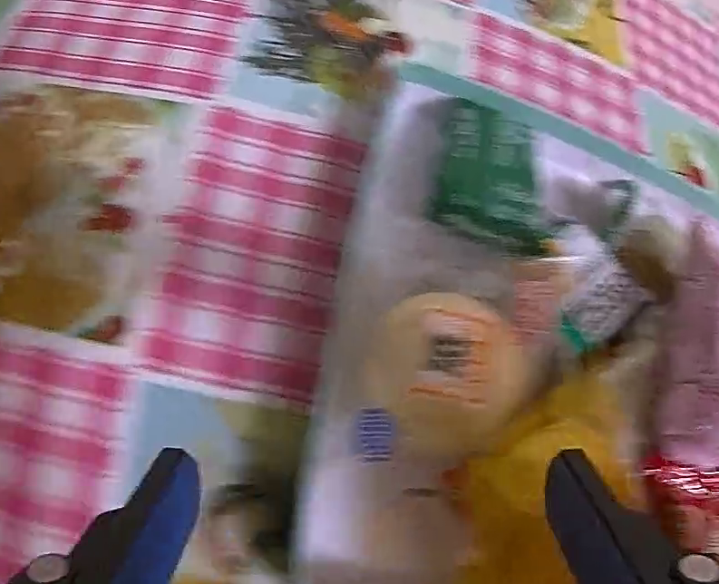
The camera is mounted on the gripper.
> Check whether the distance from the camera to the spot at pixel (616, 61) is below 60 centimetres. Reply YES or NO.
YES
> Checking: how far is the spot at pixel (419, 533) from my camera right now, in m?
approximately 0.199 metres
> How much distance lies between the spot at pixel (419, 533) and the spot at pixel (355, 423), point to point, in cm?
approximately 5.7 centimetres
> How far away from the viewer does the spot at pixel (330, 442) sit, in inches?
approximately 7.3 inches
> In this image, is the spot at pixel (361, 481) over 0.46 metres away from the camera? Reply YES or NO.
NO
